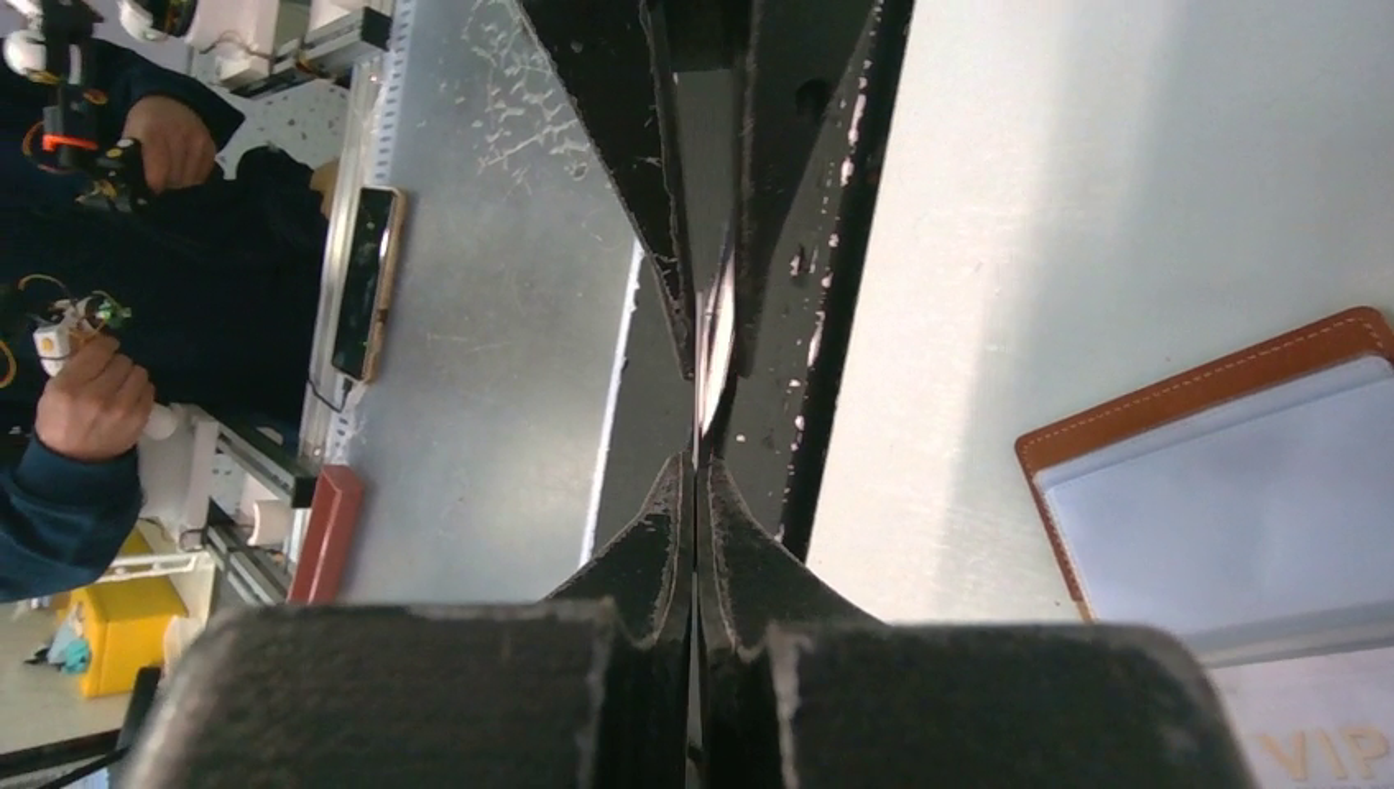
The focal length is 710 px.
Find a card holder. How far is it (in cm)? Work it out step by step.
Position in the image: (1212, 480)
Edge pixels: (1195, 368), (1293, 626)
Size in pixels = sqrt((1293 - 1195)**2 + (626 - 368)**2) = 276 px
Physical size ~ 7.6 cm
Distance from the camera = focal length * physical size / size in pixels = 710 * 7.6 / 276 = 19.6 cm
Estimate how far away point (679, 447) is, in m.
0.356
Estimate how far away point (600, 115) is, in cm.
12.7
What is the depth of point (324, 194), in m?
0.909
